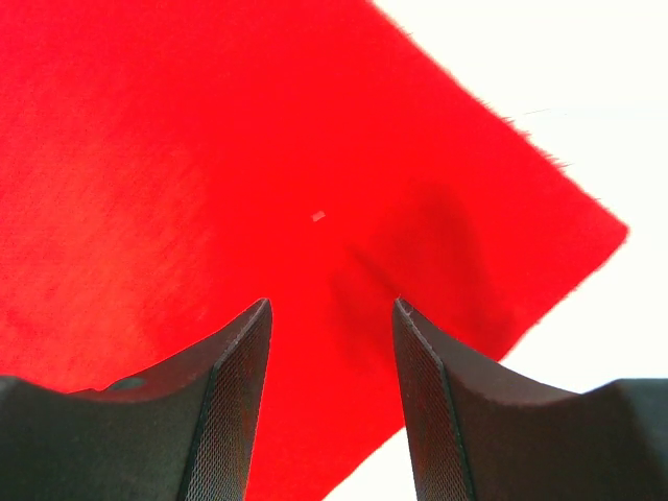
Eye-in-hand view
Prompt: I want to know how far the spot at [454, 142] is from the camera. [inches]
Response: 6.9 in

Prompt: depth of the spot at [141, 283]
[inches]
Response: 8.4 in

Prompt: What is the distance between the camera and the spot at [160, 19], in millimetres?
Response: 192 mm

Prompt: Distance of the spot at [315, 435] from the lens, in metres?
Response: 0.206 m

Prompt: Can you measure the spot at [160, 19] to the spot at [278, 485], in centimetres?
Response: 23.9 cm

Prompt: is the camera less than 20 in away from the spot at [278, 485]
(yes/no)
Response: yes

